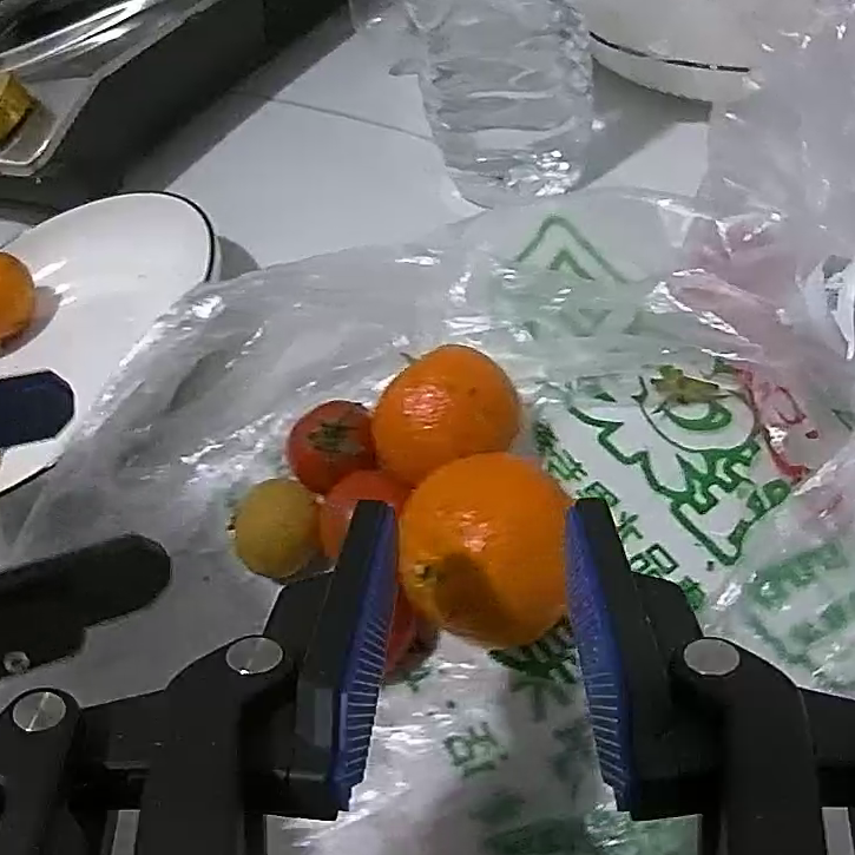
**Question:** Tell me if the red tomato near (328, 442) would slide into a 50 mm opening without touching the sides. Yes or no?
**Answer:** yes

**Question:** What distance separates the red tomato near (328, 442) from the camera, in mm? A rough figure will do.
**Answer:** 191

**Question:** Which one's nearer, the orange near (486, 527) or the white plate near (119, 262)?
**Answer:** orange

